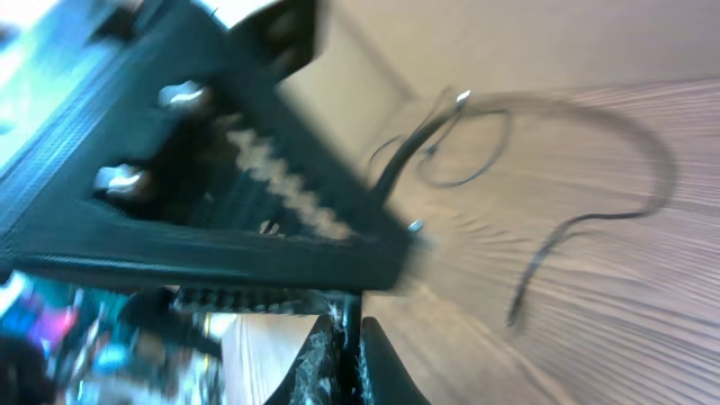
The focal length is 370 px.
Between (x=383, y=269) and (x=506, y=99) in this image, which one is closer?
(x=383, y=269)

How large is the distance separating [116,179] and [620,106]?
57.2 centimetres

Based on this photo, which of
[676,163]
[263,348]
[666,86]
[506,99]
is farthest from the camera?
[263,348]

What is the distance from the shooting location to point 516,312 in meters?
0.400

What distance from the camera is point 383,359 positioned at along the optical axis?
69mm

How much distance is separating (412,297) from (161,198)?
49.0 centimetres

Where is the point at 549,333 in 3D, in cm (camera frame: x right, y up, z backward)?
(19.2, -13.3, -36.1)

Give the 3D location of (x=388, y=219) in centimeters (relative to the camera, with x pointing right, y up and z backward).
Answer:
(0.7, -0.5, -8.5)

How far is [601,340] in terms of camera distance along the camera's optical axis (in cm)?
32.6

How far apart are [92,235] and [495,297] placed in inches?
17.28

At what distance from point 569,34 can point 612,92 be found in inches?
3.94

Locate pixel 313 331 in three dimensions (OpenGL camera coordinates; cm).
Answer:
(-1.0, -2.9, -8.0)

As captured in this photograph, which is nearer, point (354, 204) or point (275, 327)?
point (354, 204)

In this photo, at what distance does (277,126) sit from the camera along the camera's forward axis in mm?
81

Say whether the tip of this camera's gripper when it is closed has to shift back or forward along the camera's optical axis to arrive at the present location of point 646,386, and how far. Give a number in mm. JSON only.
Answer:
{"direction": "forward", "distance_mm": 190}

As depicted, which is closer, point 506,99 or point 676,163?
point 676,163

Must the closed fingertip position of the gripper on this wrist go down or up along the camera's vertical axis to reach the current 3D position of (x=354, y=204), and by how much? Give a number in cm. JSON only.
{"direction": "up", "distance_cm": 3.4}

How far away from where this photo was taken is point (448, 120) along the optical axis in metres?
0.773

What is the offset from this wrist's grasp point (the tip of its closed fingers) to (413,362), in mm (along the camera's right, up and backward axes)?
(71, -169, -362)

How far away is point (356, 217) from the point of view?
8.2 cm

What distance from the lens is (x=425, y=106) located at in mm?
896

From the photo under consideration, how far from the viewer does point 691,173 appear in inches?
14.13

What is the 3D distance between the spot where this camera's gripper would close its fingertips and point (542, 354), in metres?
0.336

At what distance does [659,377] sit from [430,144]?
21.82 inches

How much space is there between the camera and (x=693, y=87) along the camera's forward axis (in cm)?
41.4

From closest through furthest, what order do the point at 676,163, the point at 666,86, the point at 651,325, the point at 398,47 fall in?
the point at 651,325, the point at 676,163, the point at 666,86, the point at 398,47

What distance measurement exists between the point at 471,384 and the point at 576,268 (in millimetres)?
165
